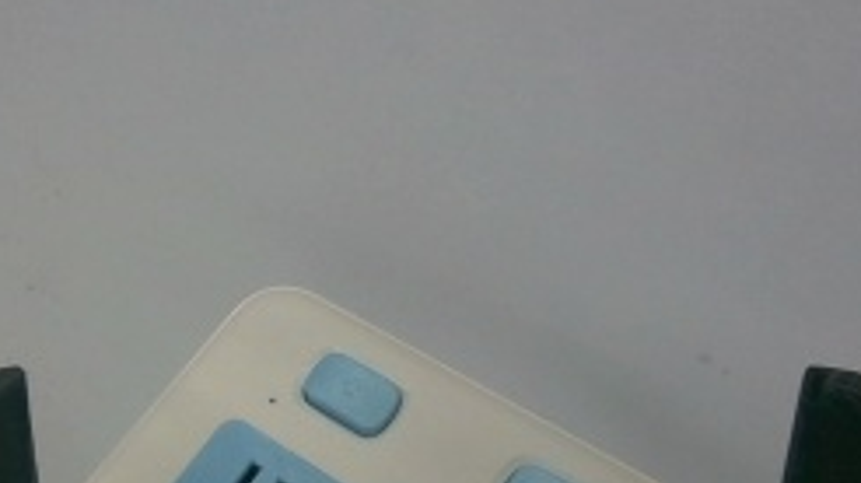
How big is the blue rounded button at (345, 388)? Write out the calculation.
Actual size ≈ 1.8 cm
Opposite edges: (312, 368), (392, 418)
Size in the image = √((392 − 312)² + (418 − 368)²) = 94 px
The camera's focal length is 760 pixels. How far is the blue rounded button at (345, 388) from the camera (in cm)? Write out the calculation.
Depth = focal length × actual size / size in the image = 760 × 1.8 / 94 = 14.6 cm
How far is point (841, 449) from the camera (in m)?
0.080
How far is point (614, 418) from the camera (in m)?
0.169
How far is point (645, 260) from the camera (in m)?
0.189
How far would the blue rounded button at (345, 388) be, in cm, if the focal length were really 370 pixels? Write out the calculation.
Depth = focal length × actual size / size in the image = 370 × 1.8 / 94 = 7.1 cm
